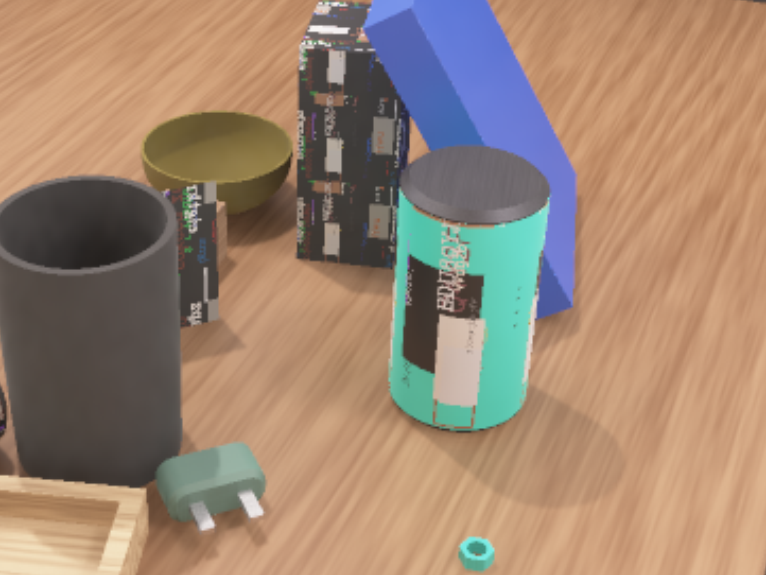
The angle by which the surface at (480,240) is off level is 90 deg.
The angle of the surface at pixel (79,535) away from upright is 89 deg.
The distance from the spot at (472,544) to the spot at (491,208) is 14.2 cm.
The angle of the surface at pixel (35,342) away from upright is 1 deg.
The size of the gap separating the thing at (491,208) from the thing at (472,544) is 7.2 cm.
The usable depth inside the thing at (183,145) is 3.4 cm.
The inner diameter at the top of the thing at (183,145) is 8.5 cm.
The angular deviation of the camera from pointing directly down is 56 deg.
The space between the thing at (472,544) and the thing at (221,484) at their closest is 8.3 cm.
